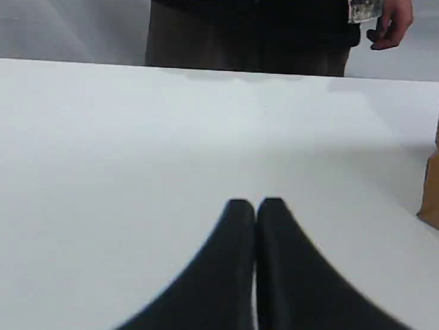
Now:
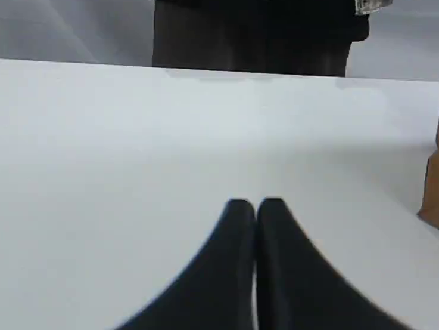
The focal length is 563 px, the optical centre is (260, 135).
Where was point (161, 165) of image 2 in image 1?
[150, 165]
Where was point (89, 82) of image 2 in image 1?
[78, 81]
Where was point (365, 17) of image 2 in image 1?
[357, 25]
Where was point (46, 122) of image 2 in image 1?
[35, 121]
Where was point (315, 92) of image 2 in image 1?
[305, 95]
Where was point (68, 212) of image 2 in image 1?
[56, 211]
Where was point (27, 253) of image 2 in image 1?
[15, 252]
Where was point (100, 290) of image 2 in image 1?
[88, 290]
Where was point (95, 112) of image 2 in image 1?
[84, 112]
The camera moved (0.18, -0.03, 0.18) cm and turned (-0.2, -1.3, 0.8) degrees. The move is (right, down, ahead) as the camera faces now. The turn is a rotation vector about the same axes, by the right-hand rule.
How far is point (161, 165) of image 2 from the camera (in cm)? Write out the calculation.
Same point in image 1: (150, 165)
Lens distortion: small
With the camera's turn undone = (150, 165) rotated by (0.2, 1.3, -0.8) degrees = (164, 164)
Disparity in x = 164 - 161 = 3 px, too small to triangulate
Depth ≈ 40.5 cm
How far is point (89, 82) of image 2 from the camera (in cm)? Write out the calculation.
Same point in image 1: (78, 81)
Lens distortion: small
With the camera's turn undone = (78, 81) rotated by (0.2, 1.3, -0.8) degrees = (91, 82)
Disparity in x = 91 - 89 = 2 px, too small to triangulate
Depth ≈ 53.8 cm
